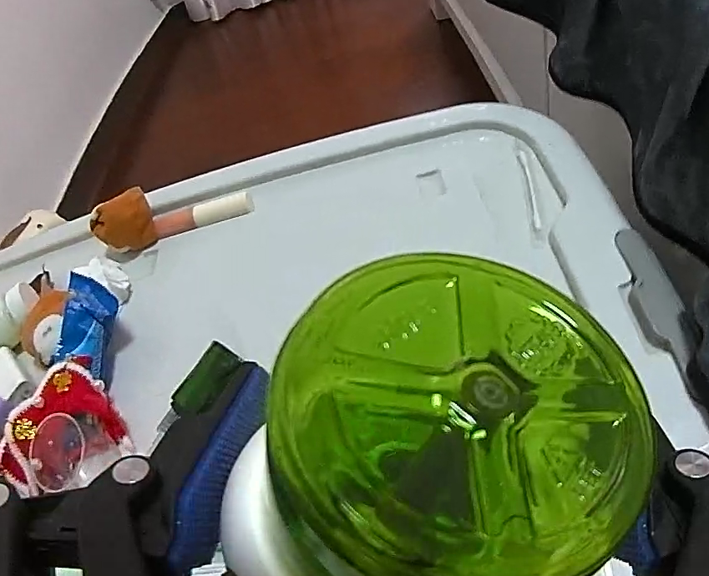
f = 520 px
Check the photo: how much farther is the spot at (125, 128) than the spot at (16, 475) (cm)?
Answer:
105.3
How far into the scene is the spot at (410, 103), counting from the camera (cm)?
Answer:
105.0
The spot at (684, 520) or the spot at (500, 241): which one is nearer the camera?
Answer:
spot at (684, 520)
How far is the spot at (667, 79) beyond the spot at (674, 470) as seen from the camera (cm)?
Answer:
17.1
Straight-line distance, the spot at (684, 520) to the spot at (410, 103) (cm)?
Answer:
108.2
